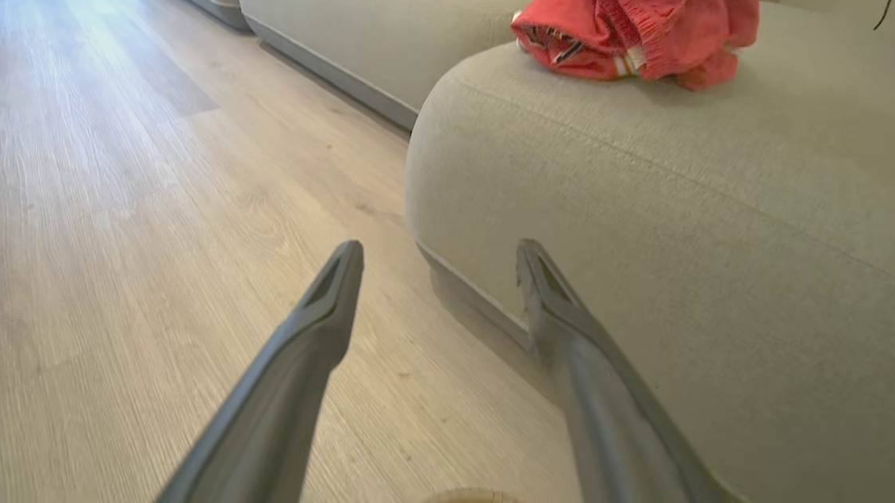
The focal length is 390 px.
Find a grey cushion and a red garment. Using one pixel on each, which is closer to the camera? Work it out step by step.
Grey cushion: at (739, 208), depth ≈ 26.2 cm
Red garment: at (644, 12), depth ≈ 31.6 cm
Comparison: 26.2 < 31.6
Answer: grey cushion
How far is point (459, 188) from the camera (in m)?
0.42
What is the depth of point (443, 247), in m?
0.48
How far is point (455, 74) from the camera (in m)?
0.43
